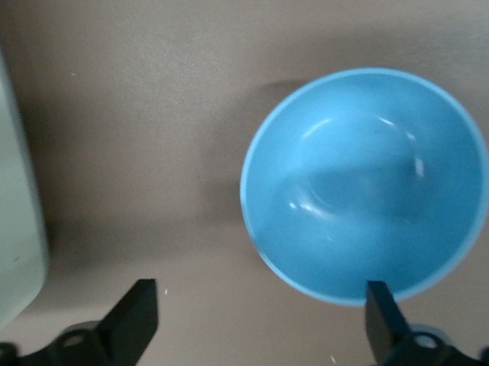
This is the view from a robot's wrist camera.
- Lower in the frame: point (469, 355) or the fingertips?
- In the frame, point (469, 355) appears lower than the fingertips.
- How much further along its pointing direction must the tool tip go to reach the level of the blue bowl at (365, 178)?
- For the fingertips to be even with the blue bowl at (365, 178), the arm must advance 7.6 centimeters.
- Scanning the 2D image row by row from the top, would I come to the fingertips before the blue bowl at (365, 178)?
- No.
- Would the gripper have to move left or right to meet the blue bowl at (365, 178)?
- With respect to the fingers, the blue bowl at (365, 178) is located on the right.
